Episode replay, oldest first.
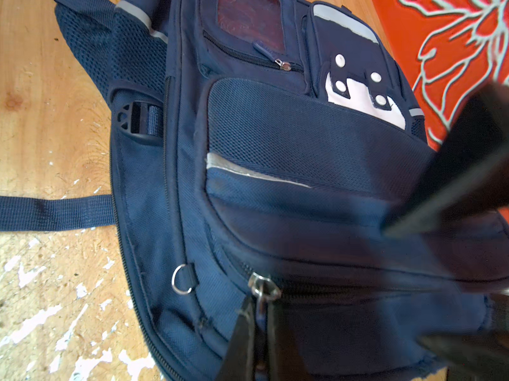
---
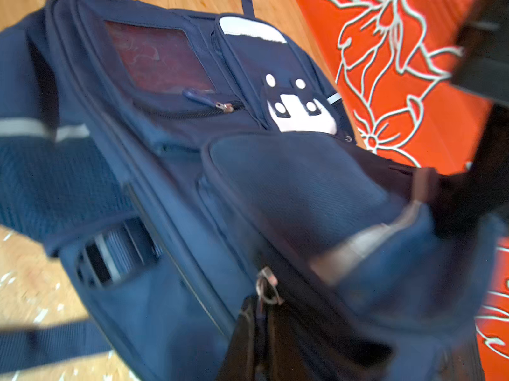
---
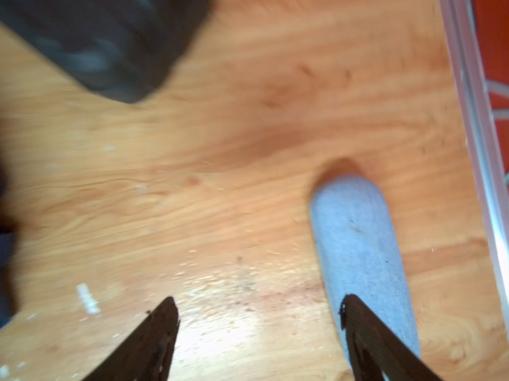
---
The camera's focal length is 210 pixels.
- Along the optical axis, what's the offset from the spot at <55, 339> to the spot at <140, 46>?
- about -0.057 meters
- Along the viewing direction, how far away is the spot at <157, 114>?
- about 0.193 meters
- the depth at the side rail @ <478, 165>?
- about 0.203 meters
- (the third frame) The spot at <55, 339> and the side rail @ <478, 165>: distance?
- about 0.423 meters
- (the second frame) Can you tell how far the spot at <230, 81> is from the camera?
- about 0.234 meters
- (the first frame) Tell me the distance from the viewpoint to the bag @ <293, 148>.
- about 0.125 meters
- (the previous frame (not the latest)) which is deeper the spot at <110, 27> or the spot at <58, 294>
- the spot at <110, 27>
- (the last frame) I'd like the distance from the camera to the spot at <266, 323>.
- about 0.200 meters
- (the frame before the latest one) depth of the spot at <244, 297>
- about 0.097 meters
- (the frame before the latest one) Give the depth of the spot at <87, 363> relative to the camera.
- about 0.171 meters
